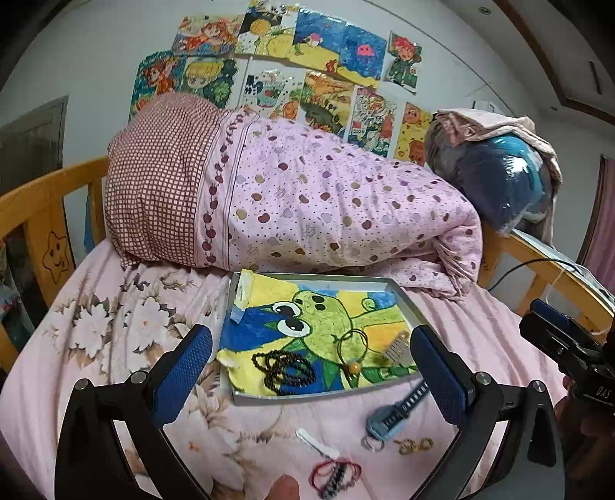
the beige hair clip at <398, 346> camera distance (cm): 31.7
the blue watch at <392, 417> z-depth (cm): 20.6
distance camera to the white clip at <315, 442> (cm): 20.8
the blue bag at <496, 176> depth beyond the amber bead at <354, 367> (cm): 16.0
